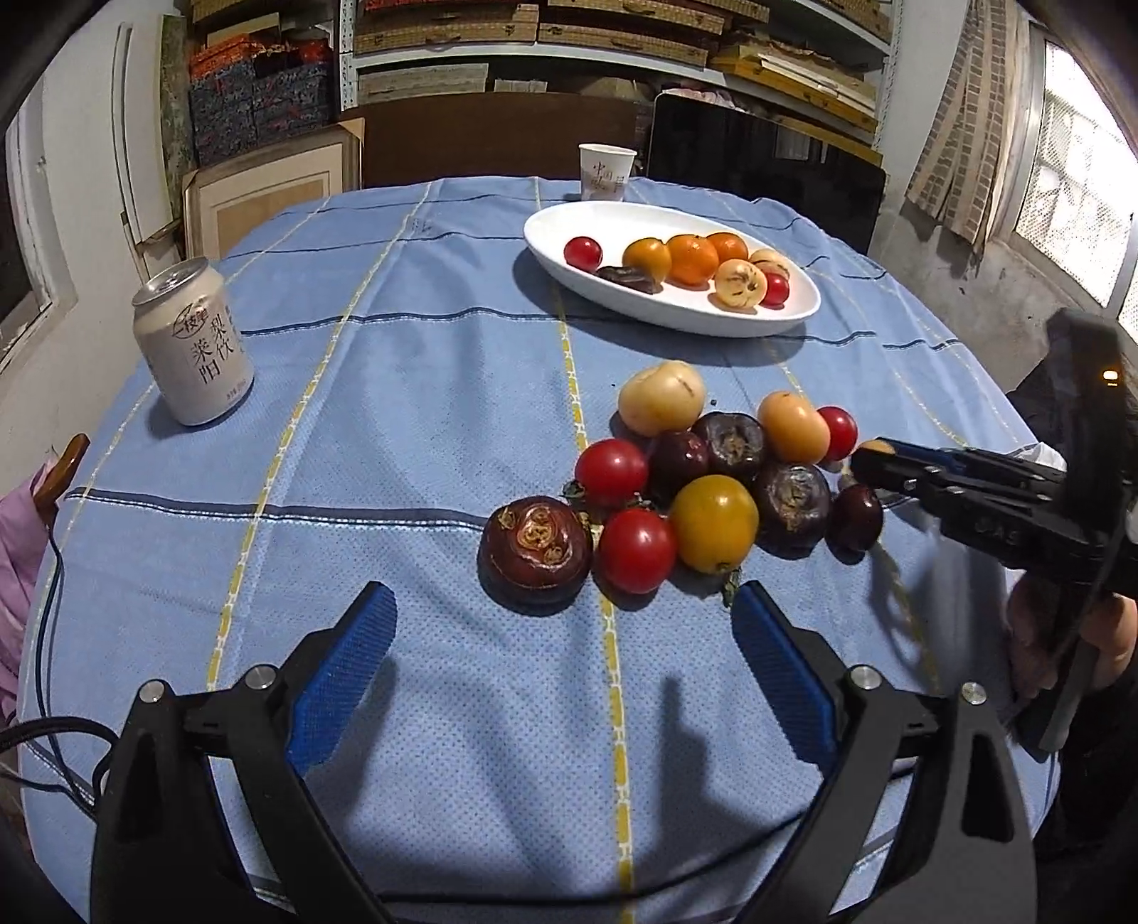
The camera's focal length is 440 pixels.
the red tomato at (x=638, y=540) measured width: 1.1 inches.
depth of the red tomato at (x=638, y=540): 5.9 inches.
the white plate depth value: 15.4 inches.
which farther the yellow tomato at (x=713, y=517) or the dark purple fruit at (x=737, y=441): The dark purple fruit.
